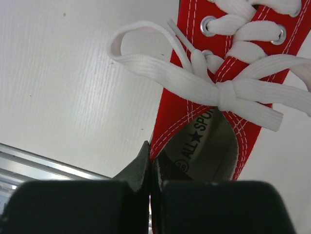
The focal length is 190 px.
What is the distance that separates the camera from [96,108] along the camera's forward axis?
0.266 m

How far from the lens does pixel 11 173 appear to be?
0.984 ft

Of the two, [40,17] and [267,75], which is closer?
[267,75]

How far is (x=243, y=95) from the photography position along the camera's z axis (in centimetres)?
9.7

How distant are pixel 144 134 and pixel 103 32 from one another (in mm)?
145

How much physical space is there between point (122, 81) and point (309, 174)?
0.980 ft

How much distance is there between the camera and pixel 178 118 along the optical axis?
0.352 ft

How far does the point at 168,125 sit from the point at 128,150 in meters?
0.184

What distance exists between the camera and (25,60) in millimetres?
253

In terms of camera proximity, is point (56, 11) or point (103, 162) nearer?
point (56, 11)

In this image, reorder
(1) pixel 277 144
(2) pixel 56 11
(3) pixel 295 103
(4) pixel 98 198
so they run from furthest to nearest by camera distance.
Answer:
(1) pixel 277 144, (2) pixel 56 11, (3) pixel 295 103, (4) pixel 98 198

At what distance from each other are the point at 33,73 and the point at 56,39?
5.7cm

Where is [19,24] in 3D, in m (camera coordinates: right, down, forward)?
(-0.173, -0.119, 0.241)

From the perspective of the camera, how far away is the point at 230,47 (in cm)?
10.8

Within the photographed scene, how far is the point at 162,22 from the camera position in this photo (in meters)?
0.232

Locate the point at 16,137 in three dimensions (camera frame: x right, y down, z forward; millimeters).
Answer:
(-210, 31, 285)

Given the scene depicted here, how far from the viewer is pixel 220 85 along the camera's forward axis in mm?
99
